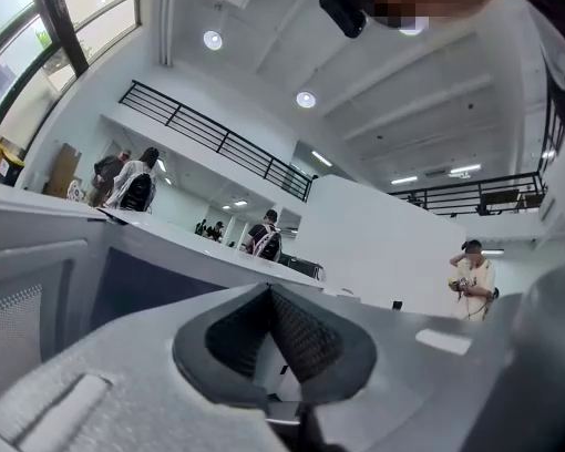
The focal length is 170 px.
Tell me the distance between the spot at pixel (386, 270) and the black-railed balcony located at (208, 133). [m] Number only. 4.78
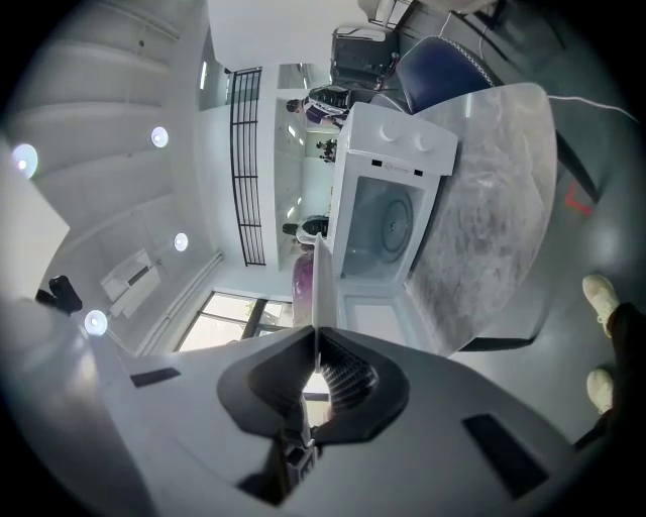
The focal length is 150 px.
Tell me the distance between the spot at pixel (265, 123) and the spot at pixel (274, 170). [m] Number only. 1.20
